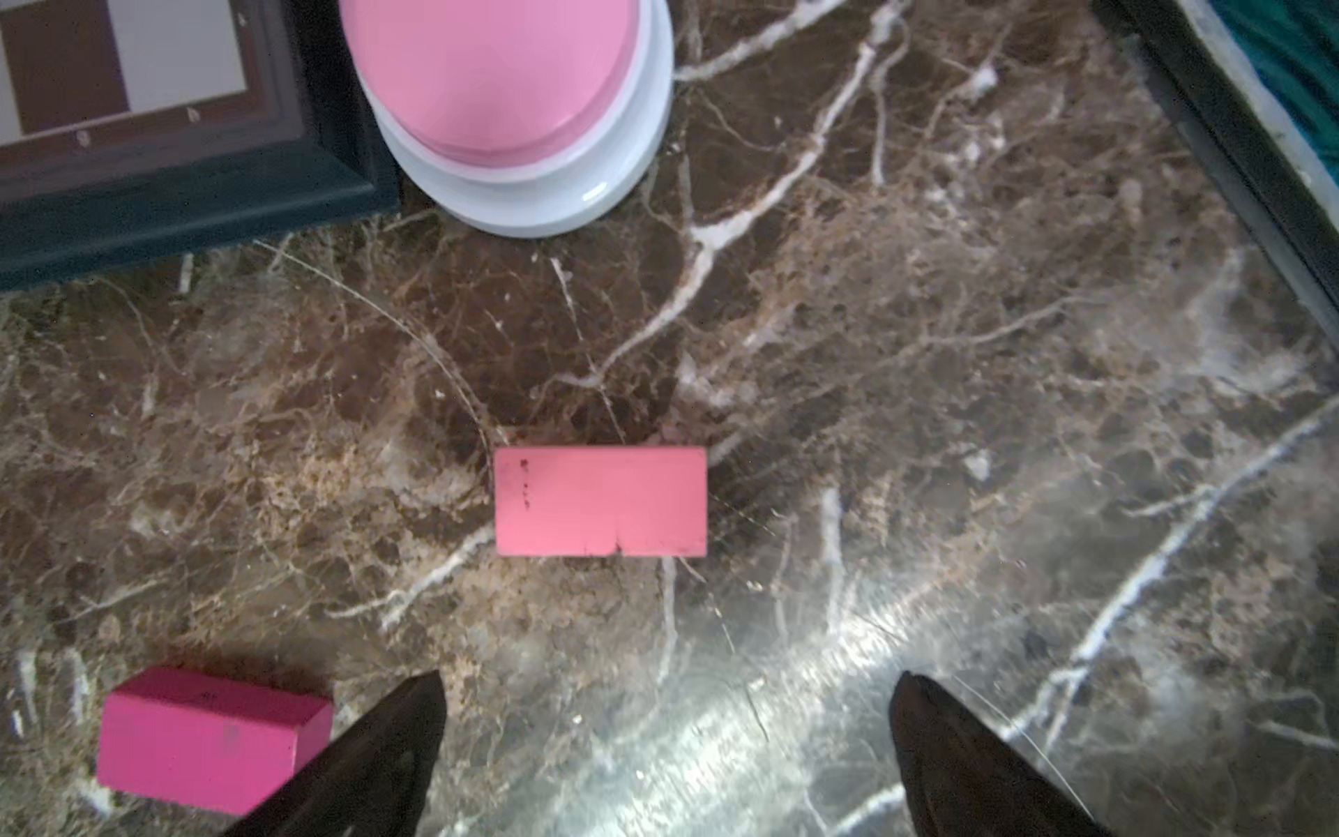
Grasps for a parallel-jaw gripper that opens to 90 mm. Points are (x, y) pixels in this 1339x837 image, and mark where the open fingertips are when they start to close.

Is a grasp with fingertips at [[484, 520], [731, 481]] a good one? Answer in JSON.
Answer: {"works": true}

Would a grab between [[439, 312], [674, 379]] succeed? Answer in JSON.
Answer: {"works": false, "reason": "misses"}

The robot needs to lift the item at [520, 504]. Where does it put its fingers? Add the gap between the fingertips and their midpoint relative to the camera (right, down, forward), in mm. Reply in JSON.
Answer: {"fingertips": [[604, 407], [605, 581]], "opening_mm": 50, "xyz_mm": [-18, 19, 144]}

